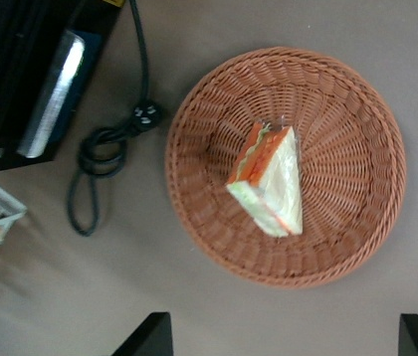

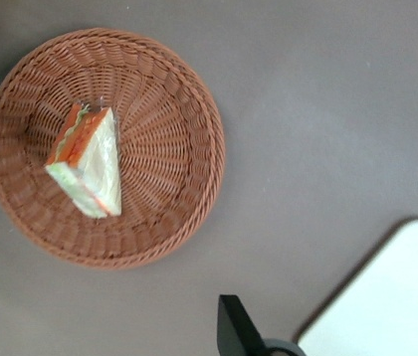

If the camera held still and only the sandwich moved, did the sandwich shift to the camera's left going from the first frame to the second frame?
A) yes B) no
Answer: A
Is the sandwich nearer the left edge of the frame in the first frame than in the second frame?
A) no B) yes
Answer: A
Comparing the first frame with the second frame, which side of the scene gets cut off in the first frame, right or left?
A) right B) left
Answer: A
